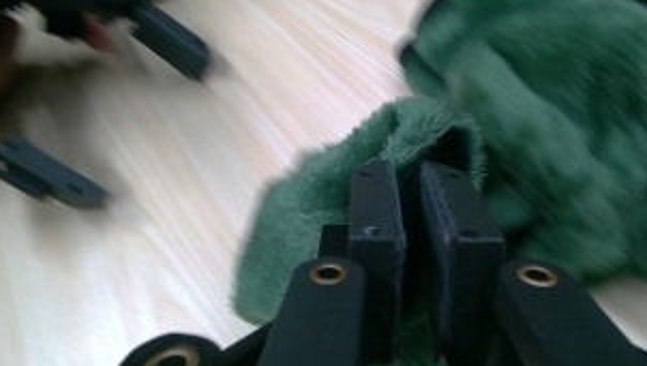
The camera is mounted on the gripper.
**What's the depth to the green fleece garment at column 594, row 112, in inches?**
Its depth is about 5.5 inches.

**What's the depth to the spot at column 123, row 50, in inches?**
Its depth is about 11.0 inches.

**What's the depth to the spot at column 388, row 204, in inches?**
Its depth is about 3.3 inches.

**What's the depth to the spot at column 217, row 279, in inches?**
Its depth is about 7.2 inches.

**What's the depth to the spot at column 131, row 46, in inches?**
Its depth is about 11.0 inches.

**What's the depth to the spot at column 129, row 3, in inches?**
Its depth is about 8.9 inches.

